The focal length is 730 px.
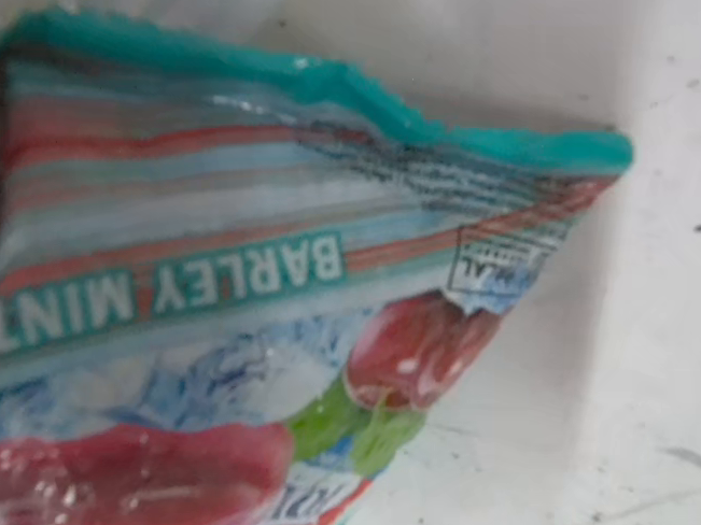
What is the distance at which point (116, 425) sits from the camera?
80 millimetres

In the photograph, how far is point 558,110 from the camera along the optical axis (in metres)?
0.108

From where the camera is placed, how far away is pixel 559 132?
0.109 metres

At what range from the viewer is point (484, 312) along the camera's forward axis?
0.099m

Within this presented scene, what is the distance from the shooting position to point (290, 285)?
3.31 inches

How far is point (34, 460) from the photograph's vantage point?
0.077 m

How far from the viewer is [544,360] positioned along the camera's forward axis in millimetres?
125

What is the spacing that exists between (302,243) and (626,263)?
0.057 meters

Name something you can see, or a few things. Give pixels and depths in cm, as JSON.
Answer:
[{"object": "teal packet", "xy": [210, 372], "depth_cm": 8.2}]

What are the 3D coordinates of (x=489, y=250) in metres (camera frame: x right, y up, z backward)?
(0.019, 0.001, -0.096)

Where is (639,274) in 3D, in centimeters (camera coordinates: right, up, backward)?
(4.6, -0.2, -11.3)

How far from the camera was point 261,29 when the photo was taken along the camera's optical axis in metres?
0.119

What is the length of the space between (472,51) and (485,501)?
8.2 centimetres

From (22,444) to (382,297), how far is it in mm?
43
